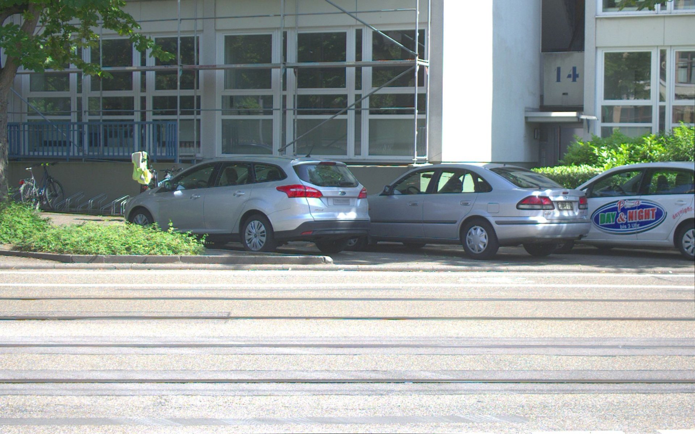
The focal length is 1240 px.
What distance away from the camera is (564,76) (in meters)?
33.1

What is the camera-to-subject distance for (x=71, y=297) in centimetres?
1272

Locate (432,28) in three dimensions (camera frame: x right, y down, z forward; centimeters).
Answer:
(185, -390, 2638)

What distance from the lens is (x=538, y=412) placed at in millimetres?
7481

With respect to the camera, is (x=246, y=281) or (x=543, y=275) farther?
(x=543, y=275)

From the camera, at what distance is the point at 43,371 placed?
28.0 feet

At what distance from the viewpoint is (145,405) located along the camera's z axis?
25.1ft

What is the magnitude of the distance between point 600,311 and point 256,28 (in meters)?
17.3

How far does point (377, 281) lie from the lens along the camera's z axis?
588 inches

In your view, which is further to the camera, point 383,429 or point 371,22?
point 371,22

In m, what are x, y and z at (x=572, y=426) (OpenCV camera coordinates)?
(1.32, 1.24, 7.21)

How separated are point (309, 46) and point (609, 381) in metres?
19.6

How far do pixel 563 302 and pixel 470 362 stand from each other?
3928mm

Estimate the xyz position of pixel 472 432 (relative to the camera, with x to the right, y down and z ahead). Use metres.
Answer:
(0.72, 1.24, 7.03)

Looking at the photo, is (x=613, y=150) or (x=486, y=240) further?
(x=613, y=150)

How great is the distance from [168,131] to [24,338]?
57.8 ft

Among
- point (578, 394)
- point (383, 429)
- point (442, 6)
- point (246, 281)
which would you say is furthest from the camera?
point (442, 6)

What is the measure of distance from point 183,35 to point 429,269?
14131 millimetres

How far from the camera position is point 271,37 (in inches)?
1194

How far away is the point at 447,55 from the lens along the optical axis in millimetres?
26158

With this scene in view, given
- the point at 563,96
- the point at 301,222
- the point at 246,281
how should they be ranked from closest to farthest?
1. the point at 246,281
2. the point at 301,222
3. the point at 563,96

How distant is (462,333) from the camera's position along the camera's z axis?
10.5 m

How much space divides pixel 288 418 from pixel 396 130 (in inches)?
790
